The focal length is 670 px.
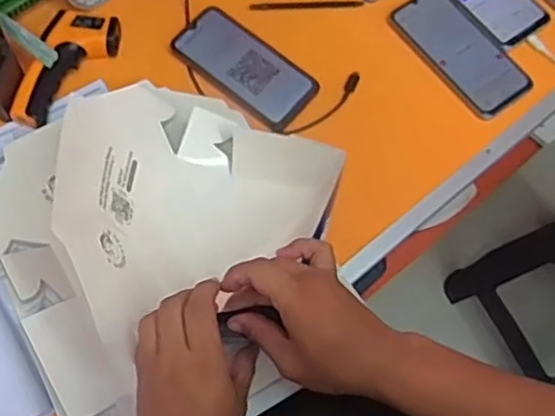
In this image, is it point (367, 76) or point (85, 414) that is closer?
point (85, 414)

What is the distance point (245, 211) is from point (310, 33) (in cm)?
24.7

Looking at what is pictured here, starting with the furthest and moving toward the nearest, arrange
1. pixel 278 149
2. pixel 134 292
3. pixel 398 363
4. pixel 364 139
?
pixel 364 139
pixel 278 149
pixel 134 292
pixel 398 363

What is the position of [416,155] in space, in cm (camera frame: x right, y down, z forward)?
(14.7, -5.5, 71.9)

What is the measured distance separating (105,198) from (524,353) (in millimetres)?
1088

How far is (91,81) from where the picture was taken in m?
0.732

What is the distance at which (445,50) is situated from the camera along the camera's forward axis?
78.0 cm

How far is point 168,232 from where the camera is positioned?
2.033 feet

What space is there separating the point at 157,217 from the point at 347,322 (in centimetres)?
22.8

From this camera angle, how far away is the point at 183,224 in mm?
635

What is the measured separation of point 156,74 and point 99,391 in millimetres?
350

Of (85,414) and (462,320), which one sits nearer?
(85,414)

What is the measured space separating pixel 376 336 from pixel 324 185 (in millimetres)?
203

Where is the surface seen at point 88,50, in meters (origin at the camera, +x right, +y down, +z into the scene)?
(-0.208, -0.173, 0.726)

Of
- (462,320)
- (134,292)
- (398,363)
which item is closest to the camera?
(398,363)

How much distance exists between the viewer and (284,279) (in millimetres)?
476

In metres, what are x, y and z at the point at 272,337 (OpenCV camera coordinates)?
(-0.004, 0.098, 0.501)

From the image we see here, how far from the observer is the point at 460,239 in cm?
155.4

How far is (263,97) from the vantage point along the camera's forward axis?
73.8 centimetres

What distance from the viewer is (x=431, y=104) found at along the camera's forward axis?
746mm

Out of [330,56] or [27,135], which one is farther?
[330,56]

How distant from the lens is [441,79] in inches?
29.94

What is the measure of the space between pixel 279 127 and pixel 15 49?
0.290 m
